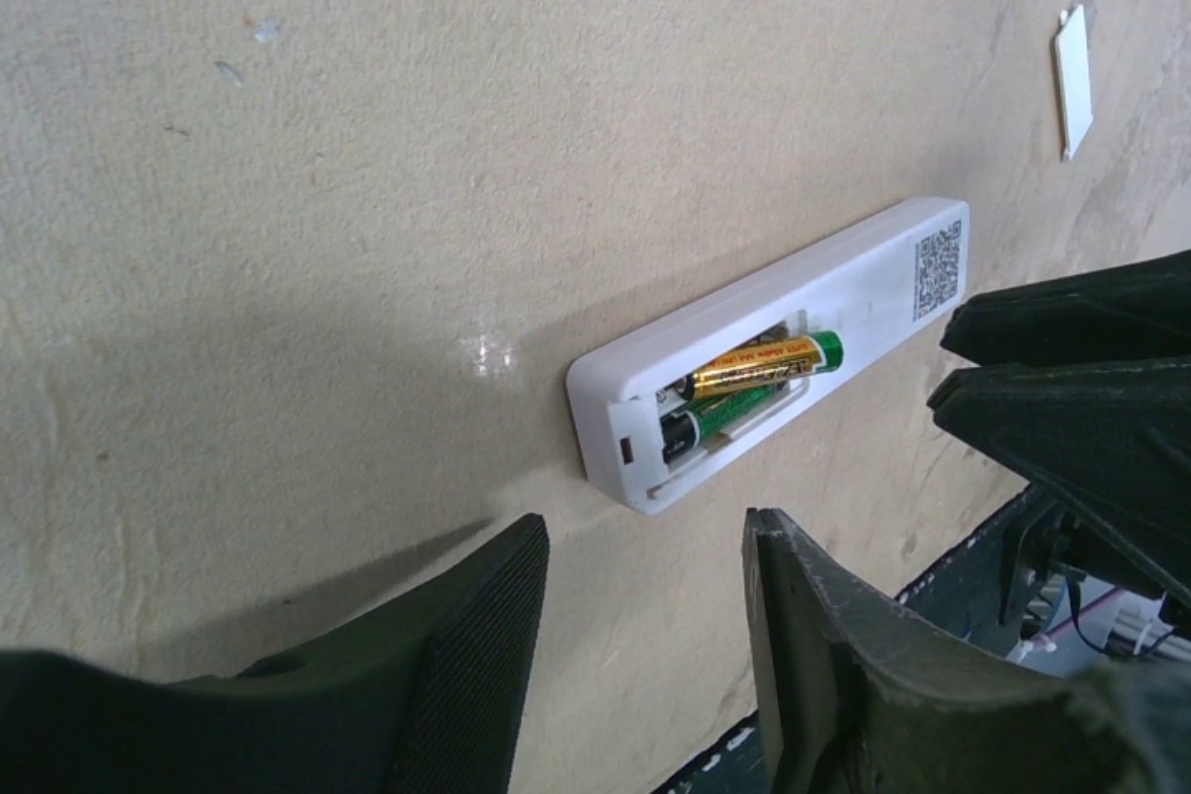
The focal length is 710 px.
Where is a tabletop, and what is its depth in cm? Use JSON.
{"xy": [311, 199], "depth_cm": 11.2}
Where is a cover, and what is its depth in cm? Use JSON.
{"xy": [1069, 57], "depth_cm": 29.4}
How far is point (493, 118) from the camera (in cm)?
13.0
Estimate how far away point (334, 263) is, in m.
0.117
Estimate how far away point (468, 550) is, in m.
0.152
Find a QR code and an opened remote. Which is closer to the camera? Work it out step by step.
QR code: at (937, 267), depth ≈ 22.1 cm
Opened remote: at (875, 296), depth ≈ 20.0 cm
Depths: 20.0 < 22.1
Closer to the camera: opened remote
